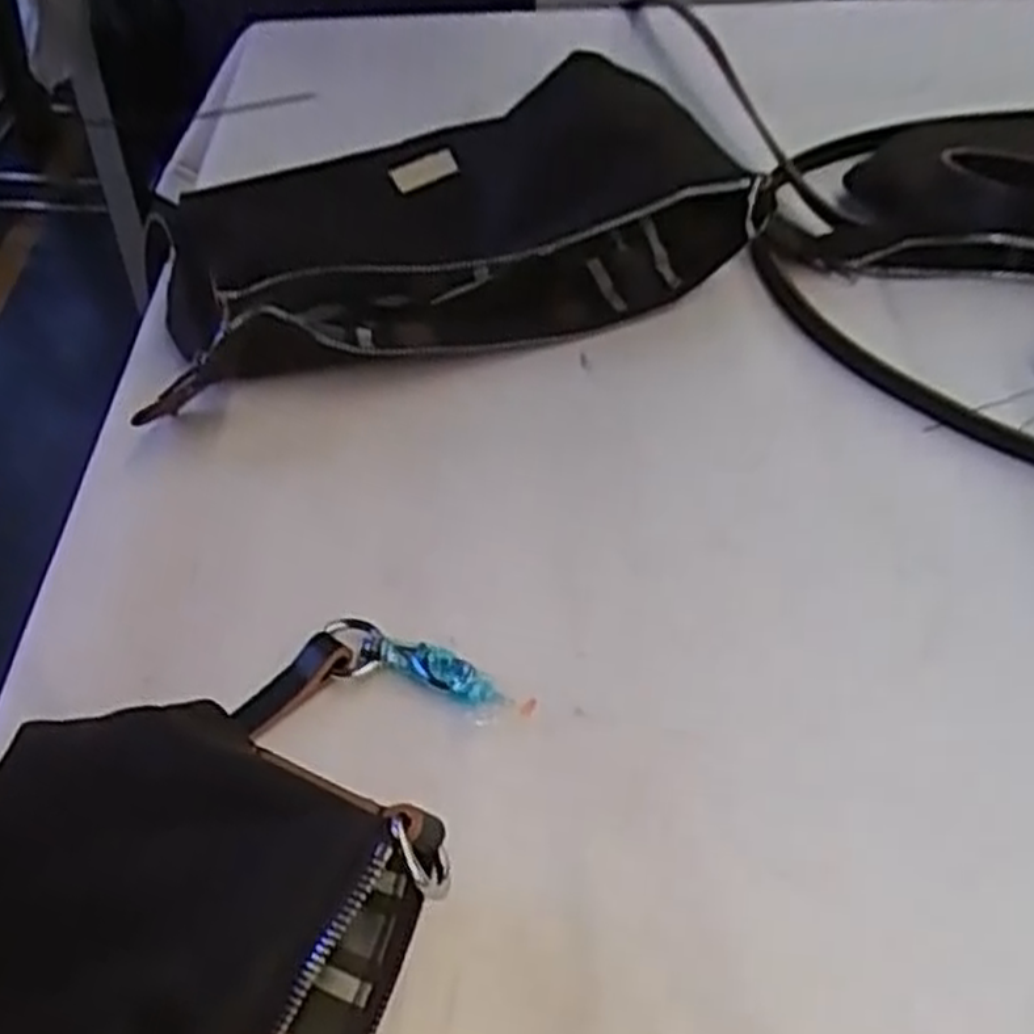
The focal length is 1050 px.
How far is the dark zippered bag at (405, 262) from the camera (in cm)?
44.0
